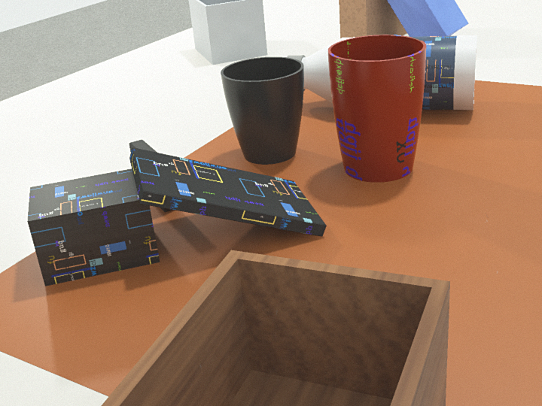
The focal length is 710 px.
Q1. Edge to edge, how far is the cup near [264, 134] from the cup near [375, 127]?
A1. 0.025 meters.

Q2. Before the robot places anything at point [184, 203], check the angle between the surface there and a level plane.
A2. 89 deg.

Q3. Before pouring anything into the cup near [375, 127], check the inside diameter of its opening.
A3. 0.058 meters.

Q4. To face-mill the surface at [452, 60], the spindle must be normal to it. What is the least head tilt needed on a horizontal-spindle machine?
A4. 37 deg.

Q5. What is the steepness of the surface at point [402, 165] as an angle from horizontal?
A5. 81 deg.

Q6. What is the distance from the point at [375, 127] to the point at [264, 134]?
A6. 0.084 meters.

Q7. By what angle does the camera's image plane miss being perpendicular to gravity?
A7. 63 deg.

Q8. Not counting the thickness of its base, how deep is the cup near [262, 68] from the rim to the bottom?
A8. 0.062 meters.

